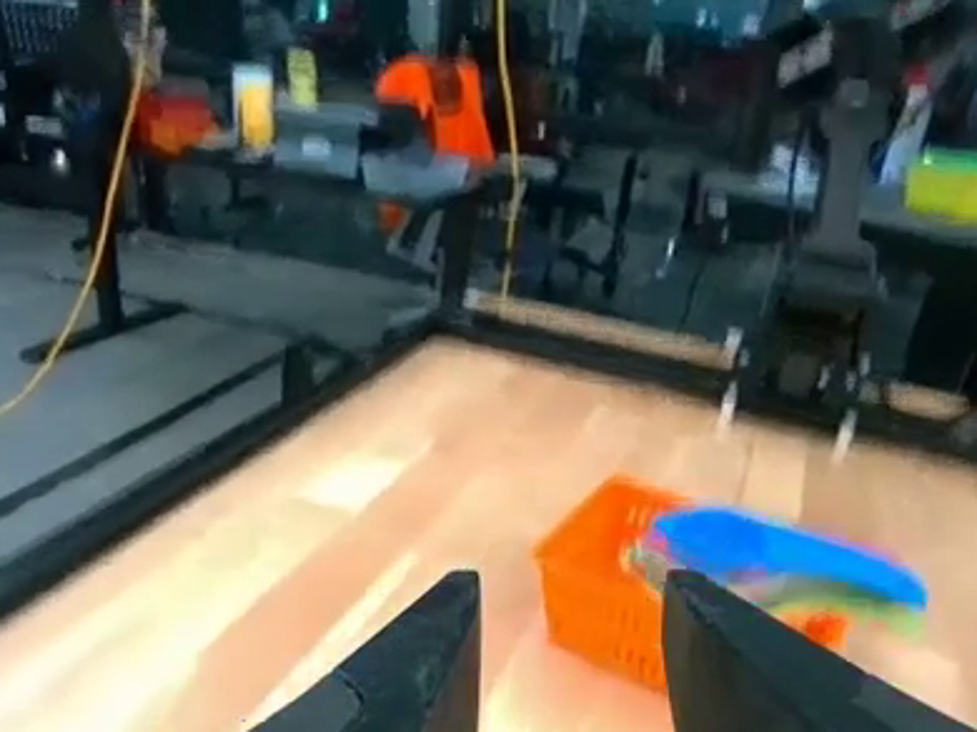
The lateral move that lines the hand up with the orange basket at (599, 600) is 4.3 cm right.
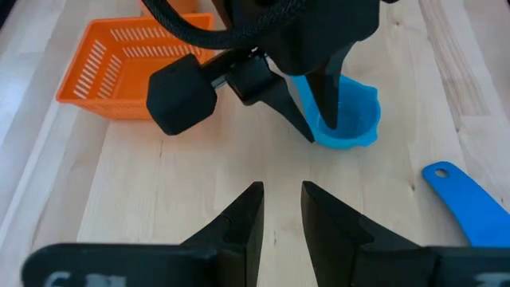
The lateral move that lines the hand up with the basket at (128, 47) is 17.3 cm left.
